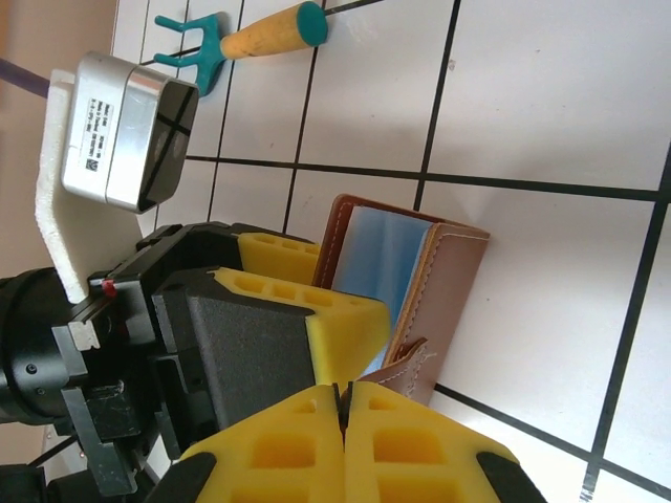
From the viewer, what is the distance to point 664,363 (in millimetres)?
142

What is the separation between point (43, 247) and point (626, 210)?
2.210 feet

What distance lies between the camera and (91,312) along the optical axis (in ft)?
0.406

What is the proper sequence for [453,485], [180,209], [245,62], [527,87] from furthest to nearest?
[180,209]
[245,62]
[527,87]
[453,485]

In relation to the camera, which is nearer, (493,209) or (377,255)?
(377,255)

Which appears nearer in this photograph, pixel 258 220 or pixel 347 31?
pixel 347 31

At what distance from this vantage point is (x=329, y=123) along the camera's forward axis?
25.9 cm

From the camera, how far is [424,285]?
149 mm

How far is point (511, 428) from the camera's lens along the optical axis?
0.577 ft

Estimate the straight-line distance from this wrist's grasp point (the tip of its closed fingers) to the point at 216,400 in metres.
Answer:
0.055

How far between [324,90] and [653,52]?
17.1 cm

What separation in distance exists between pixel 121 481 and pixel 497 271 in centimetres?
16.3

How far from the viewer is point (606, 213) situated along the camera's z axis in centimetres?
15.6

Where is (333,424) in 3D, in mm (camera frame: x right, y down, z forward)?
(0, 29, 71)

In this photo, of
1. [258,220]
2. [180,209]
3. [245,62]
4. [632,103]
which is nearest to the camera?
[632,103]

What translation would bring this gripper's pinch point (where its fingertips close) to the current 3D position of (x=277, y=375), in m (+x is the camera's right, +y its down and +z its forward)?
(-0.020, 0.002, 0.033)

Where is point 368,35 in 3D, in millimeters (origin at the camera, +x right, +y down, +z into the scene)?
(20, -130, 241)

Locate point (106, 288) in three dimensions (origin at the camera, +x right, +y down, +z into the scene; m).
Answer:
(-0.074, 0.011, 0.134)

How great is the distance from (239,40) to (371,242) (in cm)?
22.5

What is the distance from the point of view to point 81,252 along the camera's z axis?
13.4cm

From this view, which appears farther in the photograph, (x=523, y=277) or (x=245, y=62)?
(x=245, y=62)

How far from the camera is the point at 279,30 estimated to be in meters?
0.262

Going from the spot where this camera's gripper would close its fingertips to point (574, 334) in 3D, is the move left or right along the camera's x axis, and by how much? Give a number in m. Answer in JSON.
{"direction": "right", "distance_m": 0.092}

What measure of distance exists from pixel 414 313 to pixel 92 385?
0.106 m

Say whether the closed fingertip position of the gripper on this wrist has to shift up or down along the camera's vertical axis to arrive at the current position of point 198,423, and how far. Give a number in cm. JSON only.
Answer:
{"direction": "down", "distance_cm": 2.3}

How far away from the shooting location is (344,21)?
0.255 metres
